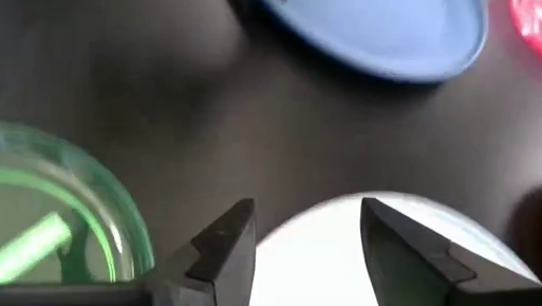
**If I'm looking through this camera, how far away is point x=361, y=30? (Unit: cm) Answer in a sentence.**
The depth is 29.4 centimeters.

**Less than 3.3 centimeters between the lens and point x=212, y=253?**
No.

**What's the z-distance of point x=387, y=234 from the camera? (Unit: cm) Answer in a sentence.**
I'd say 8.4 centimeters.

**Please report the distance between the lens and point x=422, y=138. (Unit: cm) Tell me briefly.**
About 26.7 centimeters.

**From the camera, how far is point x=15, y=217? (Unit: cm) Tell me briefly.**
About 16.0 centimeters from the camera.

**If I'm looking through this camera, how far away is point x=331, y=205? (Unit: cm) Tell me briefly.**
Somewhere near 20.2 centimeters.

